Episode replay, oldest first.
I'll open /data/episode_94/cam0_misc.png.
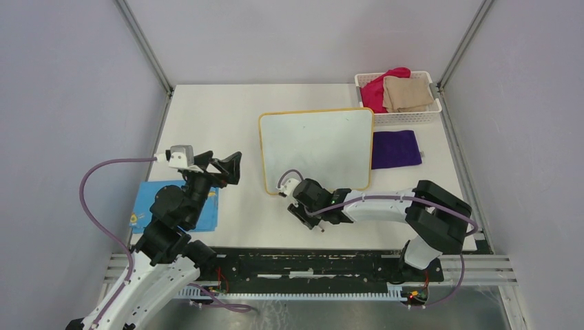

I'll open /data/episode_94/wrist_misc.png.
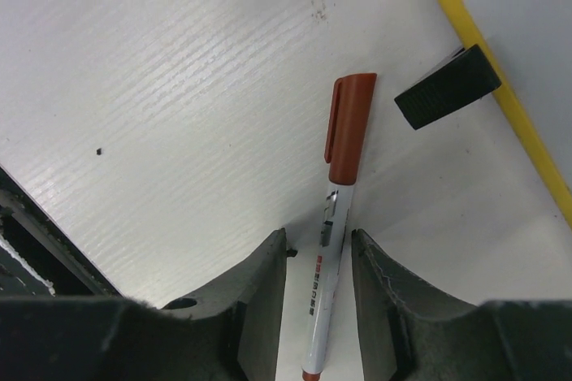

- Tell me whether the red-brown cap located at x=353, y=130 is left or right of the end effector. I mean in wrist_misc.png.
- Right
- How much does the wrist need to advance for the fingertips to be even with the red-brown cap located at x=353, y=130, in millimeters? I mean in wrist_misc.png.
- About 20 mm
